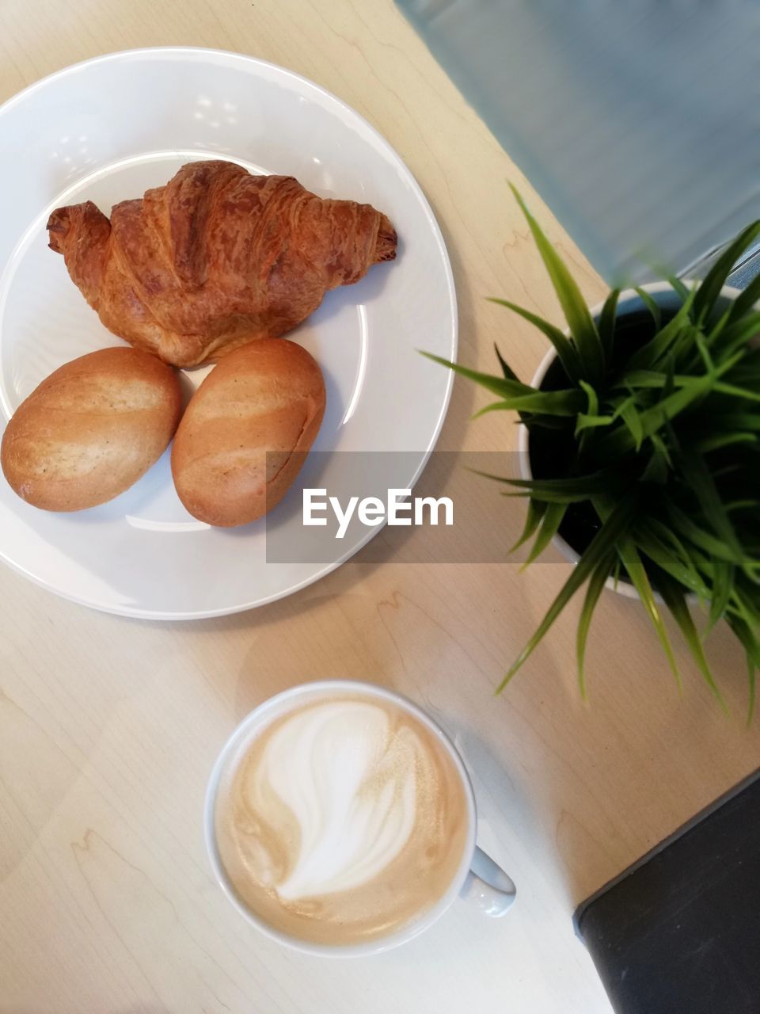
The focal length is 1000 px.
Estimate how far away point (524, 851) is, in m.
0.416
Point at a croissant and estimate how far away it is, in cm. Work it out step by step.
Location: (215, 259)
Opposite edges: (69, 274), (394, 241)
Span in pixels = sqrt((394 - 69)^2 + (274 - 241)^2) = 327 px
True span: about 13.5 cm
Distance = focal length * true span / span in pixels = 1000 * 13.5 / 327 = 41.3 cm
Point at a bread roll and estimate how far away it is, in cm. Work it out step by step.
Location: (248, 431)
Opposite edges: (199, 518), (295, 344)
Span in pixels = sqrt((295 - 199)^2 + (518 - 344)^2) = 199 px
True span: about 8.0 cm
Distance = focal length * true span / span in pixels = 1000 * 8.0 / 199 = 40.2 cm
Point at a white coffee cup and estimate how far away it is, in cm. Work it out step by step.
Location: (462, 883)
Opposite edges: (234, 734), (502, 913)
Span in pixels = sqrt((502 - 234)^2 + (913 - 734)^2) = 322 px
True span: about 12.2 cm
Distance = focal length * true span / span in pixels = 1000 * 12.2 / 322 = 37.9 cm
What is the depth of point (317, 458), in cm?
42.1
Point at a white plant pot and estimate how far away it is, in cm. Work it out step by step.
Location: (547, 360)
Opposite edges: (553, 543), (647, 284)
Span in pixels = sqrt((647 - 553)^2 + (543 - 284)^2) = 276 px
True span: about 9.1 cm
Distance = focal length * true span / span in pixels = 1000 * 9.1 / 276 = 33.0 cm
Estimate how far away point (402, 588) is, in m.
0.426
